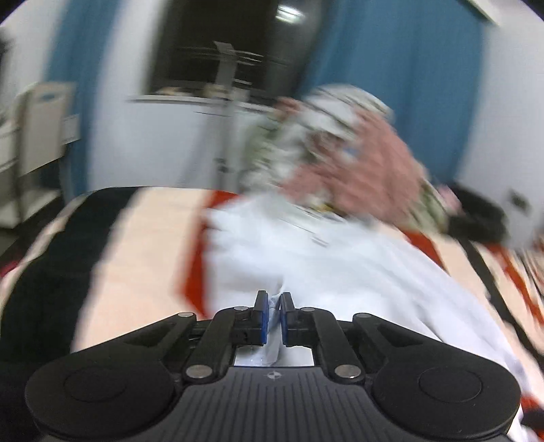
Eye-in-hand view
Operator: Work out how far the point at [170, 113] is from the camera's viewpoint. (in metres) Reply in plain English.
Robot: It's roughly 1.25 m from the lens.
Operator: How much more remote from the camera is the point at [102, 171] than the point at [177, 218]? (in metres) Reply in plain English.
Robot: The gap is 1.03 m.
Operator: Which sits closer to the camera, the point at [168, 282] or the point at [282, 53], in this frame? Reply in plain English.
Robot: The nearer one is the point at [168, 282].
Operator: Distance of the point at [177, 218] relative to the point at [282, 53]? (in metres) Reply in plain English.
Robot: Straight line: 1.51 m.
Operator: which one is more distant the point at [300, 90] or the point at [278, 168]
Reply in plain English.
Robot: That's the point at [300, 90].
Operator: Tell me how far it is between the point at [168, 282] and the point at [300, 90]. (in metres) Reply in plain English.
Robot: That's roughly 1.51 m.
